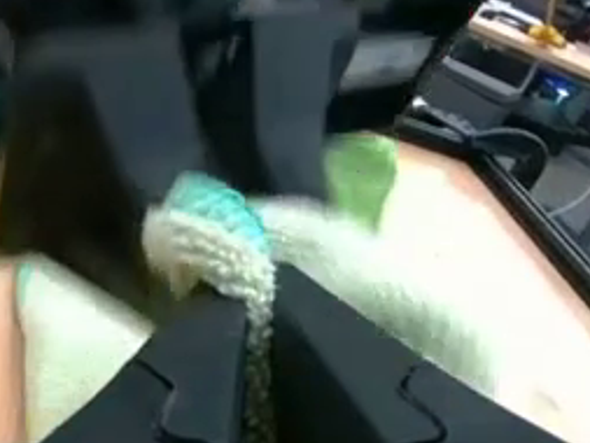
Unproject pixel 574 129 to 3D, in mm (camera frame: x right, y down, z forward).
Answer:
(1213, -415, 3542)

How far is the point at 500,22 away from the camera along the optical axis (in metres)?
2.66

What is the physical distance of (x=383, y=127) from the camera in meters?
0.23

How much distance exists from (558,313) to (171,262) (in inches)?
21.74

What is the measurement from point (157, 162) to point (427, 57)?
100 mm

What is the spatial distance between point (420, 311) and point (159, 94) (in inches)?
2.35

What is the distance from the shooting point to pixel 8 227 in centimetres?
14.7

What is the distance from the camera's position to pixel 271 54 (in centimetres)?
15.4

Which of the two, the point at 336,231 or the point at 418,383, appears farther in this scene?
the point at 336,231

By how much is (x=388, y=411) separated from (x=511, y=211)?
0.72m

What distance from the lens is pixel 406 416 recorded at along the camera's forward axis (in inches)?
2.64

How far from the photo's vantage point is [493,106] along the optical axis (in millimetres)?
2208

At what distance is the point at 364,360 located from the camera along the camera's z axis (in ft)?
0.25

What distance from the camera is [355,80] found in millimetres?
205

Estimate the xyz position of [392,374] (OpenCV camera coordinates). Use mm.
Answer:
(9, 14, 75)

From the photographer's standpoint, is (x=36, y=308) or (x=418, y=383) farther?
(x=36, y=308)

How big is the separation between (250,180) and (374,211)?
39.2 cm

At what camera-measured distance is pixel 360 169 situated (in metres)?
0.54

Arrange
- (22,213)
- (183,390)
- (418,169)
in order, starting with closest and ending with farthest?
(183,390) → (22,213) → (418,169)

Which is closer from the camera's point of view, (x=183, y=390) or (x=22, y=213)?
(x=183, y=390)

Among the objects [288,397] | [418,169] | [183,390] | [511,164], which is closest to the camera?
[183,390]

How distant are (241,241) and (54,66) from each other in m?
0.05

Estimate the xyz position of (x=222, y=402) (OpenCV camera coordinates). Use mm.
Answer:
(-7, 16, 68)
